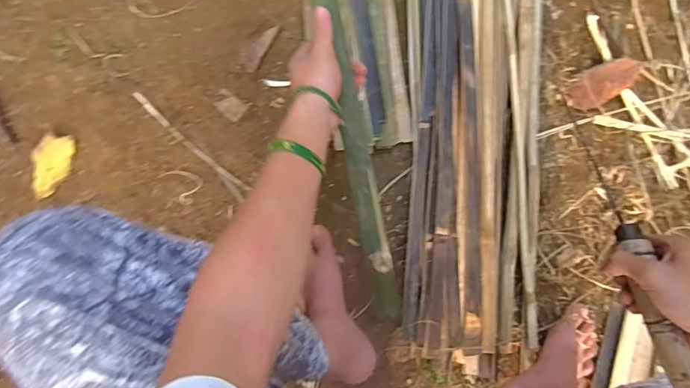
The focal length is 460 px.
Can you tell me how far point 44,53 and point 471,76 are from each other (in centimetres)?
68.6

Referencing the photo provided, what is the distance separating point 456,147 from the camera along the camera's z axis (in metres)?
0.725

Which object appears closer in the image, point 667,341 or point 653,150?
point 667,341

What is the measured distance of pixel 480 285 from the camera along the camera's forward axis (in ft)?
2.363

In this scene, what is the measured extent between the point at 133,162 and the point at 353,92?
0.392 metres

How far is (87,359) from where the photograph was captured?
373mm

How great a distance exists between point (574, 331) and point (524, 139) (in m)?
0.322

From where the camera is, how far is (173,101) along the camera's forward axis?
0.744 metres

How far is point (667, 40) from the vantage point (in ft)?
2.545

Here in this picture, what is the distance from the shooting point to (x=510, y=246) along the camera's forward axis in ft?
2.441

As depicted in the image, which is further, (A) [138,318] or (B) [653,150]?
(B) [653,150]

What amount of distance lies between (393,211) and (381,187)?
0.146ft

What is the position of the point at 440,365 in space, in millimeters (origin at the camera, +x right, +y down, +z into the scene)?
(152, 268, 734)

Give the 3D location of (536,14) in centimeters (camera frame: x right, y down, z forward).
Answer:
(33.1, -30.9, 75.5)

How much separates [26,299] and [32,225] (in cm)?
5.9

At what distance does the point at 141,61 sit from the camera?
2.458 feet

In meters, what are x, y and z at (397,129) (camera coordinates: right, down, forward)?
(0.087, -0.106, 0.738)

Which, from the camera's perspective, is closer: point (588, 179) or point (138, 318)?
point (138, 318)

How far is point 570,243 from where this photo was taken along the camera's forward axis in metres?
0.772

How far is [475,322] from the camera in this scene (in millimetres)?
712

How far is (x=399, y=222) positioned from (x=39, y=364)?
1.683 ft
